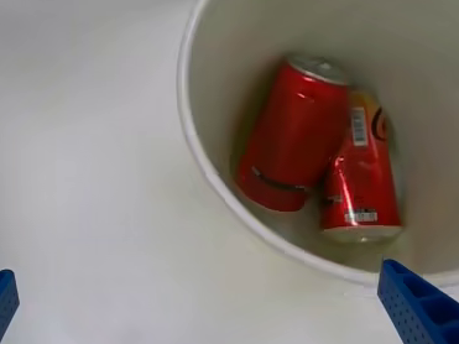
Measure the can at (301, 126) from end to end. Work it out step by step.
Actual size ≈ 12.4 cm
Edge pixels: (266, 207), (329, 62)
Size in the image = sqrt((329 - 266)^2 + (207 - 62)^2) = 158 px
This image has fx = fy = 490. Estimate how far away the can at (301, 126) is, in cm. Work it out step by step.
Distance = focal length * actual size / size in the image = 490 * 12.4 / 158 = 38.5 cm
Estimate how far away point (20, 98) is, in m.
0.513
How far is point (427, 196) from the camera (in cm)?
37.9
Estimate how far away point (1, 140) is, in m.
0.496
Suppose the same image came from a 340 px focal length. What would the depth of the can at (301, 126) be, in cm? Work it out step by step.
Distance = focal length * actual size / size in the image = 340 * 12.4 / 158 = 26.7 cm
